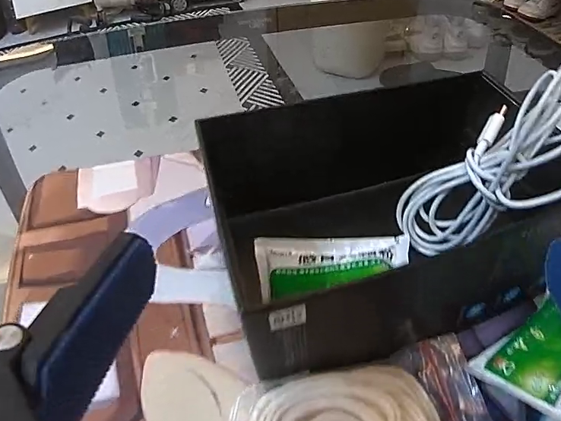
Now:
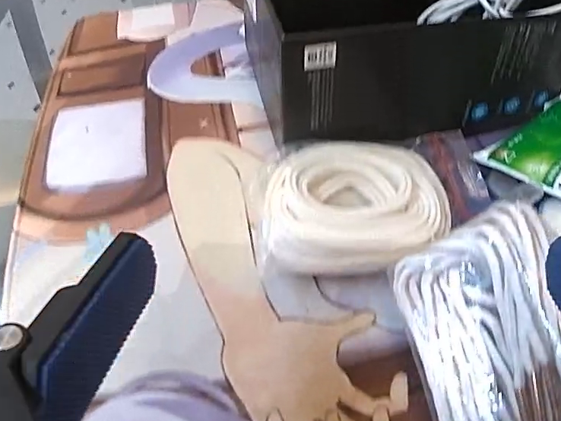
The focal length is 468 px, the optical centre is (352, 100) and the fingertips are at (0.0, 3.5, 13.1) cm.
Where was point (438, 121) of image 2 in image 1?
[429, 329]
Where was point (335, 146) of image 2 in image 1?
[316, 379]
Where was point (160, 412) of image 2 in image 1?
out of view
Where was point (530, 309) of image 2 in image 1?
out of view
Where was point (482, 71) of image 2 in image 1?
[477, 280]
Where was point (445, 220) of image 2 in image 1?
out of view
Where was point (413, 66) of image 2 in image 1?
[397, 299]
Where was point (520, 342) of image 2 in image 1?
out of view
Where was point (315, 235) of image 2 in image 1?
out of view
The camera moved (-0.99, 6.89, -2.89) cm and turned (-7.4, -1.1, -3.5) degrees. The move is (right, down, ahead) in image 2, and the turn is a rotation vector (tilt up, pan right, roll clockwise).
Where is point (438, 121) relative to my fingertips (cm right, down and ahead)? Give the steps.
Match in image 1: (429, 329)
Lens distortion: too large to triangulate
Depth by eye ≈ 22.8 cm
Right of the camera = (x − centre x) × depth / focal length = (438 − 352) × 22.8 / 468 = 4.2 cm
Down from the camera = (y − centre y) × depth / focal length = (121 − 100) × 22.8 / 468 = 1.0 cm
From the fingertips = (right, down, depth) − fingertips = (4.2, 1.0, 22.8) − (0.0, 3.5, 13.1) = (4.2, -2.5, 9.7) cm
Would closing now pinch that exact spot? no
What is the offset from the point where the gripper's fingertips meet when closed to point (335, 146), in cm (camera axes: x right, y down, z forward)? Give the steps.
Match in image 1: (316, 379)
Lens distortion: too large to triangulate
Depth by eye ≈ 20.1 cm
Right of the camera = (x − centre x) × depth / focal length = (335 − 352) × 20.1 / 468 = -0.7 cm
Down from the camera = (y − centre y) × depth / focal length = (146 − 100) × 20.1 / 468 = 2.0 cm
From the fingertips = (right, down, depth) − fingertips = (-0.7, 2.0, 20.1) − (0.0, 3.5, 13.1) = (-0.7, -1.5, 7.0) cm
Would closing now pinch that exact spot? no
